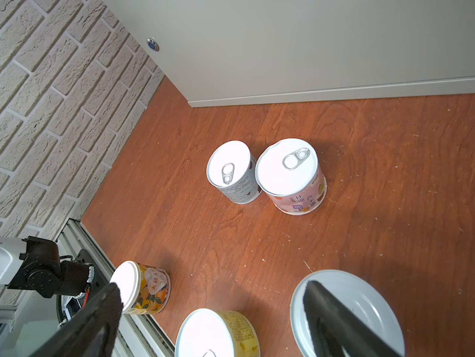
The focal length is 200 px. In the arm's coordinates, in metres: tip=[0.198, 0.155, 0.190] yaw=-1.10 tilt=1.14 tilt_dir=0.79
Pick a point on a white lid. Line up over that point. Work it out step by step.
White lid: at (287, 167)
Where the gripper would land: (289, 304)
Error right in the picture ≈ 0.026 m
Error up in the picture ≈ 0.134 m
Picture right, in the arm's axes = (cos(yaw), sin(yaw)) = (cos(-1.10), sin(-1.10)) = (0.454, -0.891)
Picture up, in the arm's axes = (-sin(yaw), cos(yaw)) = (0.891, 0.454)
Move = error right * picture right + error up * picture up = 0.026 * (0.454, -0.891) + 0.134 * (0.891, 0.454) = (0.131, 0.038) m
Goal = tip + move = (0.198, 0.155) + (0.131, 0.038) = (0.329, 0.193) m
Distance to move = sqrt(0.131^2 + 0.038^2) = 0.136 m
Lined up already (within 0.02 m)? 0.136 >= 0.02, so no
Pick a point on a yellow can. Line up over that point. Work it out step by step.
Yellow can: at (216, 336)
Where the gripper would land: (289, 304)
Error right in the picture ≈ -0.081 m
Error up in the picture ≈ -0.024 m
Picture right, in the arm's axes = (cos(yaw), sin(yaw)) = (cos(-1.10), sin(-1.10)) = (0.454, -0.891)
Picture up, in the arm's axes = (-sin(yaw), cos(yaw)) = (0.891, 0.454)
Move = error right * picture right + error up * picture up = -0.081 * (0.454, -0.891) + (-0.024) * (0.891, 0.454) = (-0.058, 0.061) m
Goal = tip + move = (0.198, 0.155) + (-0.058, 0.061) = (0.140, 0.216) m
Distance to move = sqrt((-0.058)^2 + 0.061^2) = 0.084 m
Lined up already (within 0.02 m)? 0.084 >= 0.02, so no
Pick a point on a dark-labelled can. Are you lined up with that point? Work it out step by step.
Dark-labelled can: at (230, 171)
Where the gripper would land: (289, 304)
Error right in the picture ≈ -0.053 m
Error up in the picture ≈ 0.159 m
Picture right, in the arm's axes = (cos(yaw), sin(yaw)) = (cos(-1.10), sin(-1.10)) = (0.454, -0.891)
Picture up, in the arm's axes = (-sin(yaw), cos(yaw)) = (0.891, 0.454)
Move = error right * picture right + error up * picture up = -0.053 * (0.454, -0.891) + 0.159 * (0.891, 0.454) = (0.118, 0.119) m
Goal = tip + move = (0.198, 0.155) + (0.118, 0.119) = (0.316, 0.274) m
Distance to move = sqrt(0.118^2 + 0.119^2) = 0.168 m
Lined up (within 0.02 m)? 0.168 >= 0.02, so no
